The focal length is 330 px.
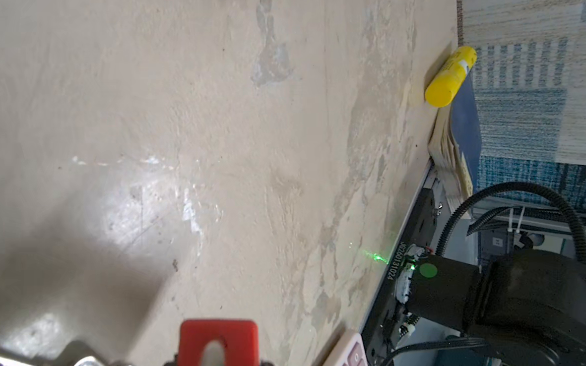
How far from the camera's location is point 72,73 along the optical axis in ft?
0.297

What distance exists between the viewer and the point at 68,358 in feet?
0.325

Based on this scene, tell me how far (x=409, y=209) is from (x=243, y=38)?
0.299 metres

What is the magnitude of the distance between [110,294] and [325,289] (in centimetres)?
17.3

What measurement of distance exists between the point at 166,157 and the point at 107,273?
0.046 meters

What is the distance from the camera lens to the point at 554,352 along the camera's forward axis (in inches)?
11.44

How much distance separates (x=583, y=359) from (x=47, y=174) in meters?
0.362

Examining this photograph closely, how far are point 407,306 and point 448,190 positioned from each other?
0.573ft

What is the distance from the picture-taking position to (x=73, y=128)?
0.303 feet

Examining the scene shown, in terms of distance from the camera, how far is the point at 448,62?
40.1 centimetres

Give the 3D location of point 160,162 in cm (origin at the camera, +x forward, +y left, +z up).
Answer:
(12.1, 5.1, 0.7)

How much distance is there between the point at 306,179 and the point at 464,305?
8.56 inches

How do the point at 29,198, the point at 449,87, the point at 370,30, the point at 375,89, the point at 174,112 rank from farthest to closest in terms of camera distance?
the point at 449,87
the point at 375,89
the point at 370,30
the point at 174,112
the point at 29,198

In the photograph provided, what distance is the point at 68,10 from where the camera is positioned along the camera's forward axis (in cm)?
8.8

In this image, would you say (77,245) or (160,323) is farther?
(160,323)

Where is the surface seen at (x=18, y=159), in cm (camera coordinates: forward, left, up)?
(8.1, 7.7, 0.6)

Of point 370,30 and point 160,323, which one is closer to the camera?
point 160,323

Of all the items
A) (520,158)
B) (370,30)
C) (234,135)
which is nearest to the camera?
(234,135)

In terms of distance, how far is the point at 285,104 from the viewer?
0.182m

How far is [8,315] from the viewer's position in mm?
82

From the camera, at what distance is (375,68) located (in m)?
0.271

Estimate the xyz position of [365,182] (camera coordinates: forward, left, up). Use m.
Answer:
(0.287, -0.054, 0.000)

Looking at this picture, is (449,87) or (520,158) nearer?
(449,87)
